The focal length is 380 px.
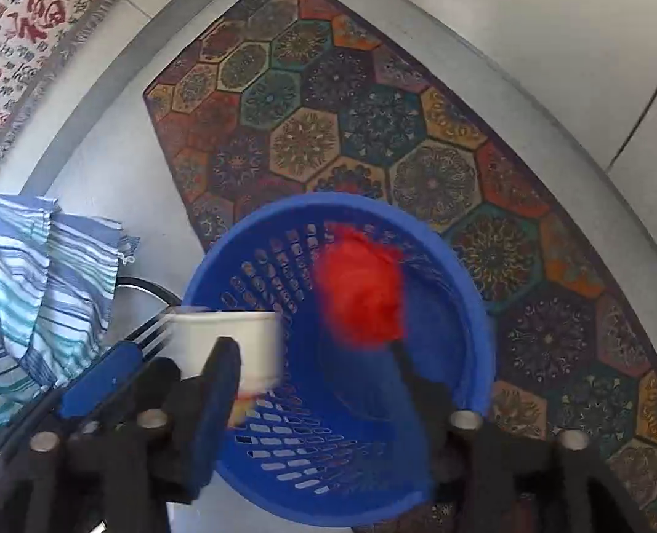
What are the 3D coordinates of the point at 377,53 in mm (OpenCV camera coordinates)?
(84, -340, 539)

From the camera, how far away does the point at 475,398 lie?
20.2 centimetres

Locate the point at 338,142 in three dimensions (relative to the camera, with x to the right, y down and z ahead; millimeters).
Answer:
(16, -184, 542)

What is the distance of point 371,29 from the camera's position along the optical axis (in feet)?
1.81

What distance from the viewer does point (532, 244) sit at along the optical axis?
419mm

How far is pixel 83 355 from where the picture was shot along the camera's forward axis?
355mm

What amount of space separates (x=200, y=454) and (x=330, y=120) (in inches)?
21.65

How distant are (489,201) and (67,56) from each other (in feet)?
2.94

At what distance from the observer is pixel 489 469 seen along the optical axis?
0.06 meters

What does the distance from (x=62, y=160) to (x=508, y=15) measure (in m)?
1.08

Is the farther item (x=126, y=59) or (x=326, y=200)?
(x=126, y=59)

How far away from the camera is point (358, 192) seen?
1.700 feet

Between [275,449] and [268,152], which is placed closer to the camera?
[275,449]

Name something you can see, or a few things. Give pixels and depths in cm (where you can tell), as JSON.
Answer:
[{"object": "cup", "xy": [258, 349]}, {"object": "red plastic bag", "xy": [364, 295]}, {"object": "striped tablecloth", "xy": [0, 289], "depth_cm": 27.1}]

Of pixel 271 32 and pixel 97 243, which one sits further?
pixel 271 32

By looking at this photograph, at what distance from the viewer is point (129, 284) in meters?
0.65

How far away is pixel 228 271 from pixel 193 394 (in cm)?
23.9

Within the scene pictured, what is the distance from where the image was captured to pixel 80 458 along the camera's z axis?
0.205 ft
